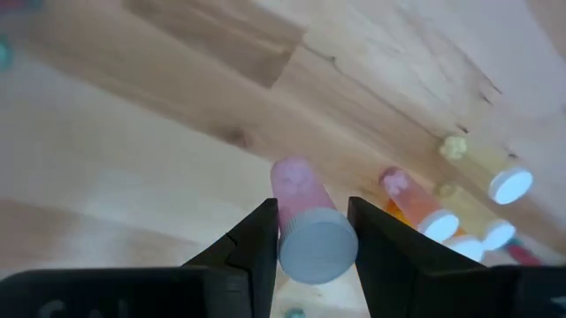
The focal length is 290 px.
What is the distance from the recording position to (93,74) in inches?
5.76

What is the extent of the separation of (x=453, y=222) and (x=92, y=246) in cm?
25.0

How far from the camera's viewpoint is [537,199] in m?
0.310

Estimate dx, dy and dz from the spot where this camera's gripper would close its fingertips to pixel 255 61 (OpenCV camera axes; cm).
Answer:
(-2.7, -7.6, 5.3)

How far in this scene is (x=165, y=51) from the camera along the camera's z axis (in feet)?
0.489

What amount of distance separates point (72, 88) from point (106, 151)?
3.9 cm

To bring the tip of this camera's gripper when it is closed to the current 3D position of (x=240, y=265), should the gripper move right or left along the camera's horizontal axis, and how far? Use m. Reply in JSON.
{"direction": "left", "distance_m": 0.019}

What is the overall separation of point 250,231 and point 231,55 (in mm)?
114

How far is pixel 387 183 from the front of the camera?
0.234m

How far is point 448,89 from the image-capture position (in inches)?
8.08

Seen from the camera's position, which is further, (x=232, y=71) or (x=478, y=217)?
(x=478, y=217)

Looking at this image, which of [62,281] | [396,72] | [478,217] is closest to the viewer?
[62,281]

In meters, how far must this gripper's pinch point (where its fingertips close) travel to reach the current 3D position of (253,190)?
0.106

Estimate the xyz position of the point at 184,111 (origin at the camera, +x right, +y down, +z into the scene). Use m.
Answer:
(-0.059, -0.029, 0.168)

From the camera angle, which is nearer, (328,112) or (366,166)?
(328,112)

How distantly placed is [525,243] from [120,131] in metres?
0.460

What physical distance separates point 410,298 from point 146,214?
0.609 feet

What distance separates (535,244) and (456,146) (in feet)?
0.855

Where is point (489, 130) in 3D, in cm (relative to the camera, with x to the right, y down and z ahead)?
(17.0, -2.6, 23.7)

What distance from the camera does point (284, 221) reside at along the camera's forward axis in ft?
0.307

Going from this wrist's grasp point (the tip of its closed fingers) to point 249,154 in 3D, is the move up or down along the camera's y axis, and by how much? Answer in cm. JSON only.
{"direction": "up", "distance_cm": 2.4}

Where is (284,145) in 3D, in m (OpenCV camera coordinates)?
(-0.001, -0.011, 0.197)

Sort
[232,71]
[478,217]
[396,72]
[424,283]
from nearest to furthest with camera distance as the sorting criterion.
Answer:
[424,283] < [232,71] < [396,72] < [478,217]

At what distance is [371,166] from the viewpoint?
0.743ft

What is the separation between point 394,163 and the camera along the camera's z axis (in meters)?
0.231

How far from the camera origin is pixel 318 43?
0.166 metres
